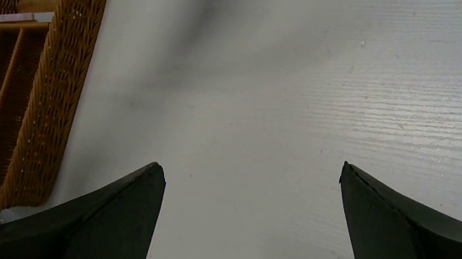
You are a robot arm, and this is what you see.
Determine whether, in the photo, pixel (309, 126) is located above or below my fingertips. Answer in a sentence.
In the photo, pixel (309, 126) is above the fingertips.
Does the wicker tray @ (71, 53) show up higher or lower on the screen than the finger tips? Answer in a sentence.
In the camera image, the wicker tray @ (71, 53) appears higher than the finger tips.
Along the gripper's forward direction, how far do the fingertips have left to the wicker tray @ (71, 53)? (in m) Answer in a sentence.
Along where the gripper points, the separation between its tips and the wicker tray @ (71, 53) is 0.301 m.
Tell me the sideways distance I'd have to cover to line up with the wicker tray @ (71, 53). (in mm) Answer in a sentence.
The left-right offset of the wicker tray @ (71, 53) with respect to the end effector is 275 mm left.
